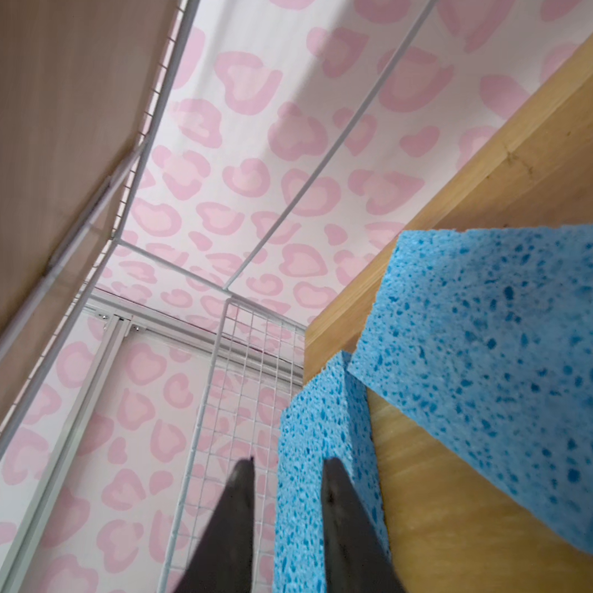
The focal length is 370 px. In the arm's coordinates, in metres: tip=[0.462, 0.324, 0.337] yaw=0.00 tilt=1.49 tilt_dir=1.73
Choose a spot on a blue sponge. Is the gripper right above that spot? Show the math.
Blue sponge: at (530, 339)
Where the gripper would land: (499, 542)
Offset right in the image ≈ 0.047 m
Offset up in the image ≈ 0.034 m
Image right, in the arm's axes = (cos(yaw), sin(yaw)) = (cos(0.00), sin(0.00)) = (1.000, 0.000)
Image up, in the arm's axes = (-sin(yaw), cos(yaw)) = (0.000, 1.000)
Move = offset right × image right + offset up × image up = 0.047 × (1.000, 0.000) + 0.034 × (0.000, 1.000) = (0.047, 0.034) m
New position = tip + move = (0.462, 0.324) + (0.047, 0.034) = (0.509, 0.358) m
Distance to move = √(0.047² + 0.034²) = 0.058 m
Lined up (within 0.02 m)? 0.058 ≥ 0.02, so no
